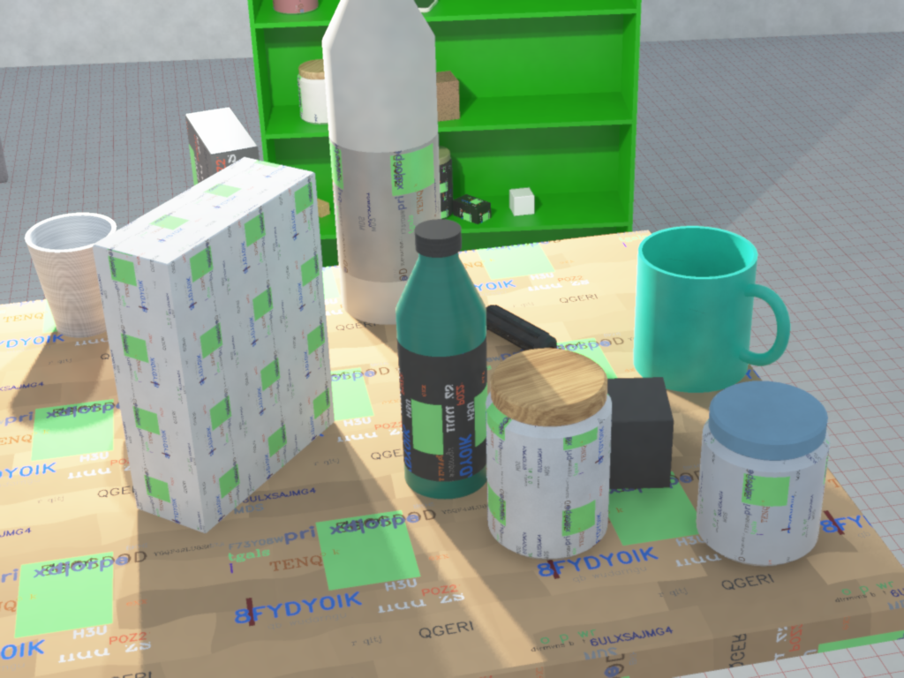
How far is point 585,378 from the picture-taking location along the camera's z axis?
891mm

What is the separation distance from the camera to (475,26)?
111.35 inches

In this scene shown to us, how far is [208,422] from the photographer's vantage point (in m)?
0.930

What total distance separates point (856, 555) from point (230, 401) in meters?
0.419

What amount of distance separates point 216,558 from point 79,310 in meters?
0.332

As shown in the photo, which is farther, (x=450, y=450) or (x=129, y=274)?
(x=450, y=450)

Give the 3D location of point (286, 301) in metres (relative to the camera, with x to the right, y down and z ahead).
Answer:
(-0.113, -0.026, 0.977)

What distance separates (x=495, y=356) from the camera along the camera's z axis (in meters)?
1.149

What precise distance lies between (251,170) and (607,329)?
35.3 centimetres

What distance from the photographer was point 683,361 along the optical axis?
3.547ft

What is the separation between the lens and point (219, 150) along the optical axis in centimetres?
105.9

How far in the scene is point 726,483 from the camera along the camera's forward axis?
888mm

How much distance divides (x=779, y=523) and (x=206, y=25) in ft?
12.710

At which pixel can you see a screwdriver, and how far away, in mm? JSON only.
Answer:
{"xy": [517, 329], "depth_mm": 1149}

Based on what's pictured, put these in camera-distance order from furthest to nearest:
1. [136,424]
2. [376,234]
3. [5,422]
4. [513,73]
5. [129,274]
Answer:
[513,73] > [376,234] > [5,422] > [136,424] > [129,274]

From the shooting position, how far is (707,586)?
0.897m

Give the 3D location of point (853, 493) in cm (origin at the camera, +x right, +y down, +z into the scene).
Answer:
(68.9, 26.6, 245.3)

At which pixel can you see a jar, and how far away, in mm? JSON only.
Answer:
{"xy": [763, 472], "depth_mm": 870}

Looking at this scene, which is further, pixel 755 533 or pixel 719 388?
pixel 719 388
